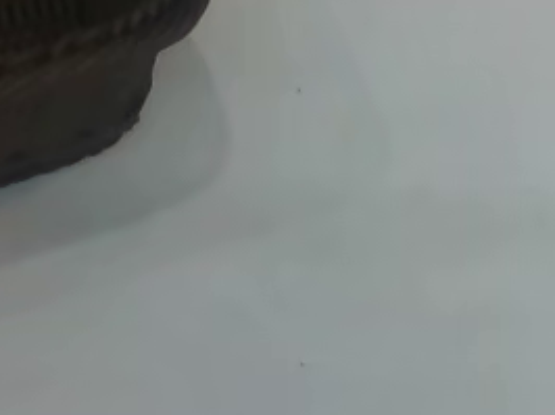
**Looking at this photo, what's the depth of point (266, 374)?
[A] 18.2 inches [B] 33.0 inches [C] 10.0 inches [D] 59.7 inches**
A

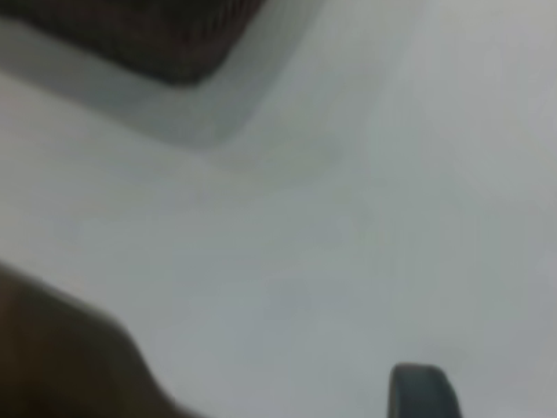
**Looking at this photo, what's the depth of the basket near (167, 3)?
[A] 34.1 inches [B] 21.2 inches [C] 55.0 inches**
B

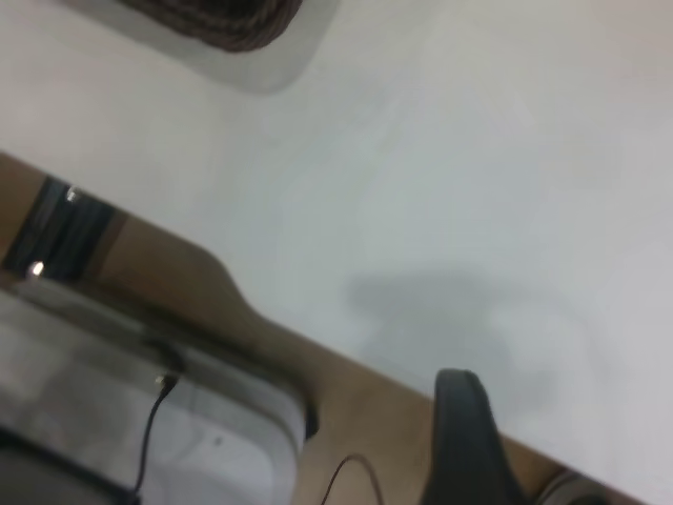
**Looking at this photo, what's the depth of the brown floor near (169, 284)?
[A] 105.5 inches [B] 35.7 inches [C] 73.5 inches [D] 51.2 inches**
D

